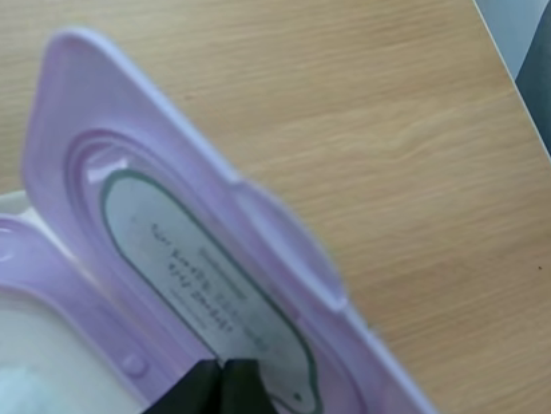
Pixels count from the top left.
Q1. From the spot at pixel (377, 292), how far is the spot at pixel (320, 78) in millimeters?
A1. Somewhere around 111 millimetres.

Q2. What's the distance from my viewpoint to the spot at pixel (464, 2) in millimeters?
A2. 304 millimetres from the camera.

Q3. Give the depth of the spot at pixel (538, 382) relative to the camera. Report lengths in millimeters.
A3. Somewhere near 229 millimetres.

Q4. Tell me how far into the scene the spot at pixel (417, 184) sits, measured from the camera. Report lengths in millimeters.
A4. The spot at pixel (417, 184) sits about 254 millimetres away.

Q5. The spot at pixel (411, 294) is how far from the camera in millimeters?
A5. Its depth is about 233 millimetres.

